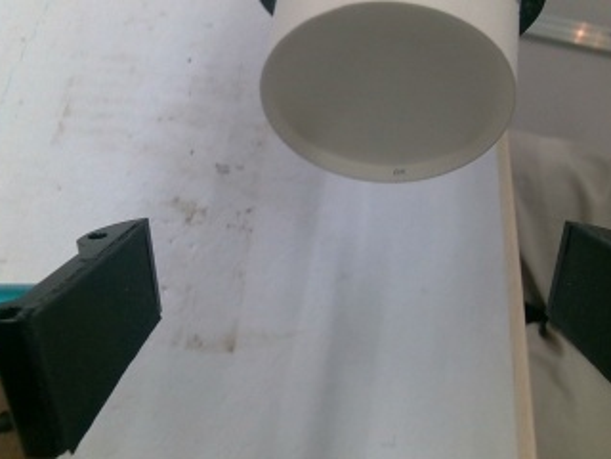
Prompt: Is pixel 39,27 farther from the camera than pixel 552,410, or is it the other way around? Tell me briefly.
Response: Between pixel 39,27 and pixel 552,410, the one lying at greater depth is pixel 552,410.

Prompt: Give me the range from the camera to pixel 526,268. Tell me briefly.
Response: Along the camera's viewing axis, pixel 526,268 is 37.7 centimeters out.

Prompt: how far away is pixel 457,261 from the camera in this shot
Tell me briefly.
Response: Relative to the camera, pixel 457,261 sits at a depth of 22.4 centimeters.

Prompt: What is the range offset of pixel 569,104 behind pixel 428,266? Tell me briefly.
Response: The additional distance from the camera to pixel 569,104, beyond pixel 428,266, is 83.9 centimeters.

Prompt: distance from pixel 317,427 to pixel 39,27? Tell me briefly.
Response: distance from pixel 317,427 to pixel 39,27 is roughly 29.5 centimeters

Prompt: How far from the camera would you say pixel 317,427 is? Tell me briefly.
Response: Pixel 317,427 sits 19.0 centimeters from the camera.

